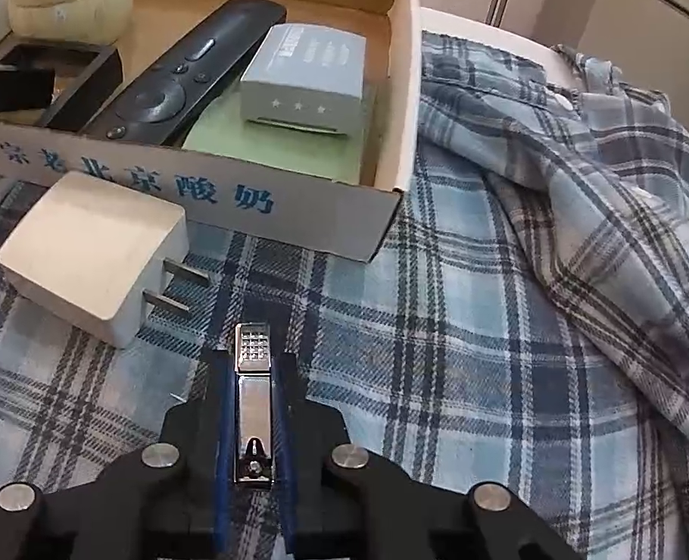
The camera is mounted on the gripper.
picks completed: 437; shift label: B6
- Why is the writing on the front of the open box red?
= The writing on the front of the open box is blue, not red.
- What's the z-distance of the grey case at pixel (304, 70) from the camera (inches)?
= 6.8
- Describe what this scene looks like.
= A gripper is over a blue, white and dark plaid cloth, with a shiny nail clipper between its fingers. A white plug-in charger lies on the cloth to the left, and behind it an open box holds a black remote, a small grey box and other items. More plaid fabric is bunched up on the right.
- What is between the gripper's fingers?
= A metal nail clipper
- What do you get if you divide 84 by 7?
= 84 divided by 7 is 12.
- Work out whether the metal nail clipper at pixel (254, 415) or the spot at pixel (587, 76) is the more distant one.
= spot at pixel (587, 76)
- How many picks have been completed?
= 437 picks have been completed.
